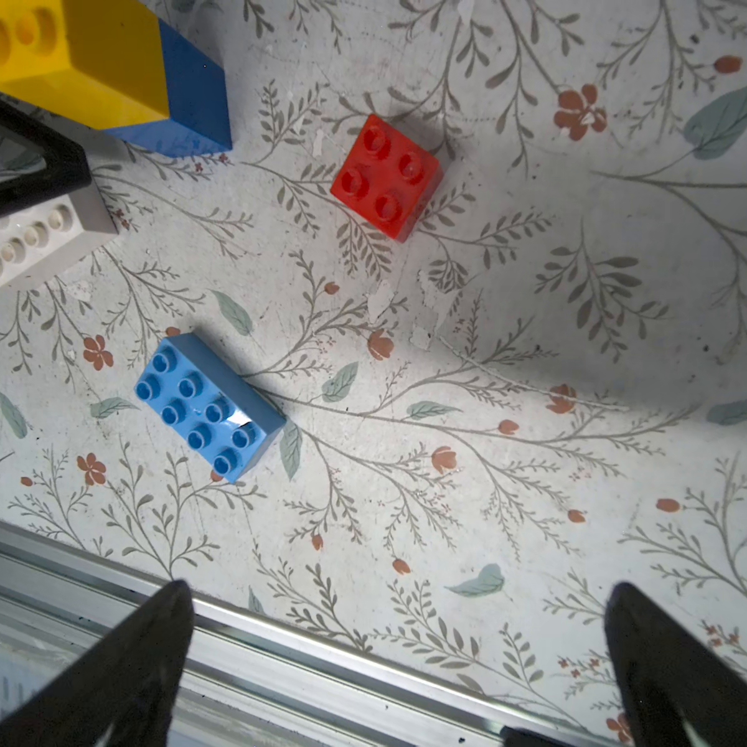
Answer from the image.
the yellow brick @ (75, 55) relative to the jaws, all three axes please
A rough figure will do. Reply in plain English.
Shift 9 centimetres to the left, 11 centimetres up and 8 centimetres forward.

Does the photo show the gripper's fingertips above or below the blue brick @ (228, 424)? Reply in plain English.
In the photo, the gripper's fingertips are below the blue brick @ (228, 424).

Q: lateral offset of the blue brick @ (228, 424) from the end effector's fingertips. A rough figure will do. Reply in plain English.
Something like 8 centimetres to the left.

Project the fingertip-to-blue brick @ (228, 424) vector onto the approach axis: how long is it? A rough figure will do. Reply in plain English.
It's 10 centimetres.

